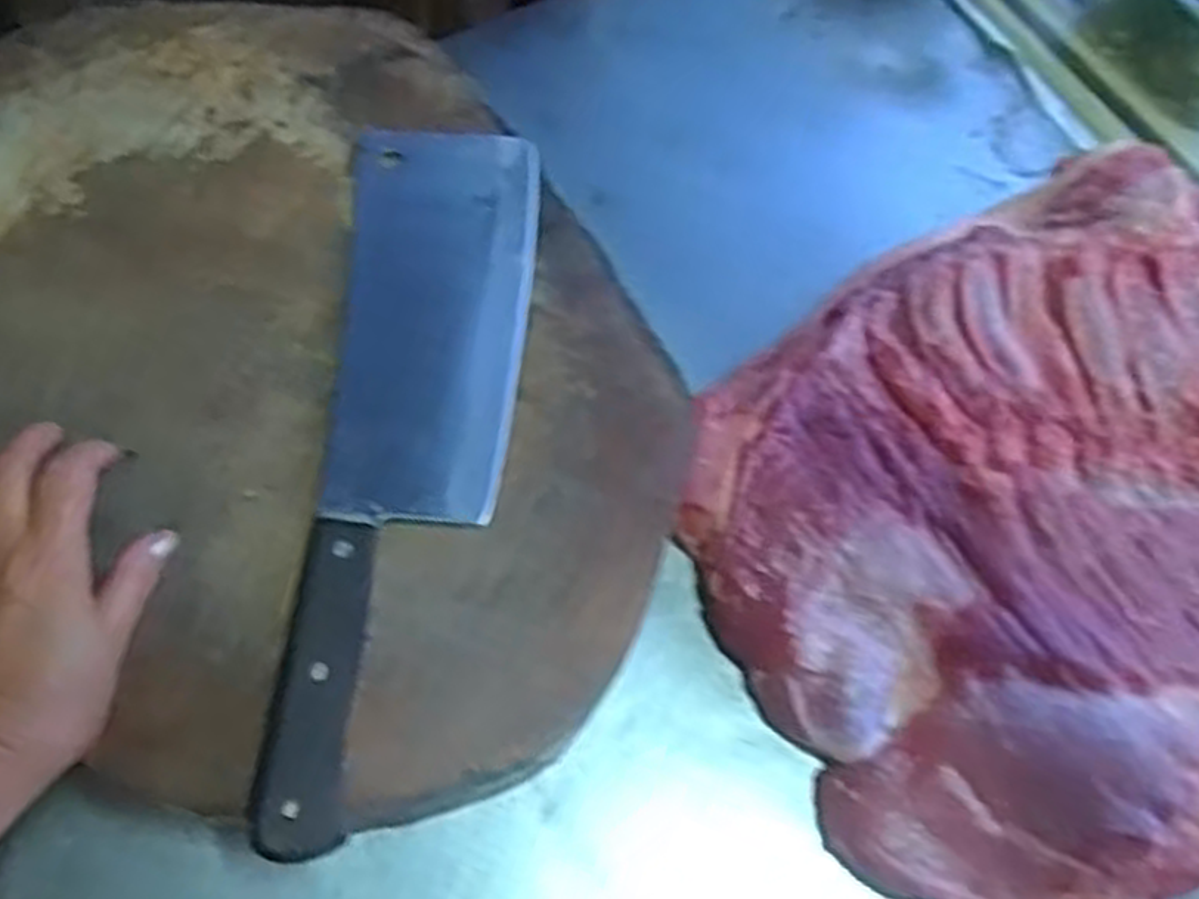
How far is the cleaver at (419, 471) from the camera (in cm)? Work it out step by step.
Edge pixels: (451, 132), (334, 851)
Physical span ≈ 33.9 cm
Span in pixels = √((451 - 334)² + (851 - 132)²) = 728 px
Focal length ≈ 1090 px
Depth = focal length · physical span / span in pixels = 1090 · 33.9 / 728 = 50.8 cm
